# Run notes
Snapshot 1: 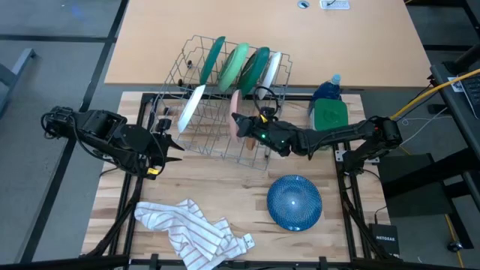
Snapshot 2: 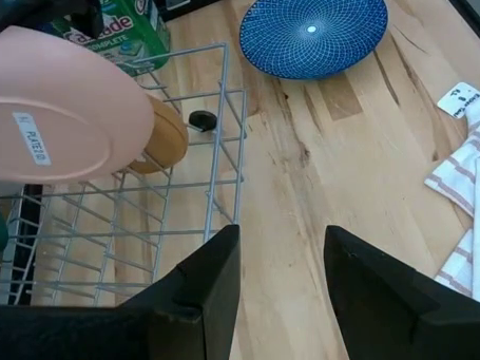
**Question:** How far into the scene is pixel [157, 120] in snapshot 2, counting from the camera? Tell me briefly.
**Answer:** Pixel [157, 120] in snapshot 2 sits about 35.3 centimeters away.

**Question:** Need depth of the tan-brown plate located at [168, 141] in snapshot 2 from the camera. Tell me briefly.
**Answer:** Its depth is about 37.0 centimeters.

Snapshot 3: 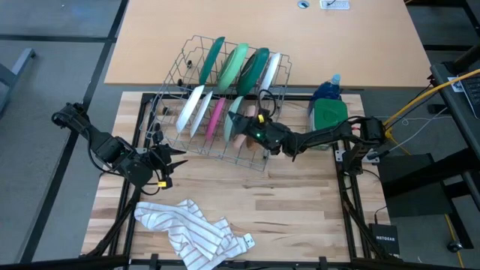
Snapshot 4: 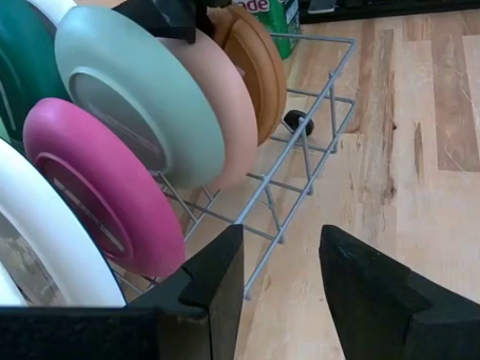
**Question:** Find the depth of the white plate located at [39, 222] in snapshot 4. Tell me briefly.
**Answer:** Its depth is about 19.9 centimeters.

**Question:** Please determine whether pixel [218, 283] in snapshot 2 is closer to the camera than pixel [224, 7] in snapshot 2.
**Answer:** Yes.

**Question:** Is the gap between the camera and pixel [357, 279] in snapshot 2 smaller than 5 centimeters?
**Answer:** No.

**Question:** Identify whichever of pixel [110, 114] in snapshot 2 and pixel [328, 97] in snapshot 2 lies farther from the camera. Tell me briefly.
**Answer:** It's pixel [328, 97] in snapshot 2.

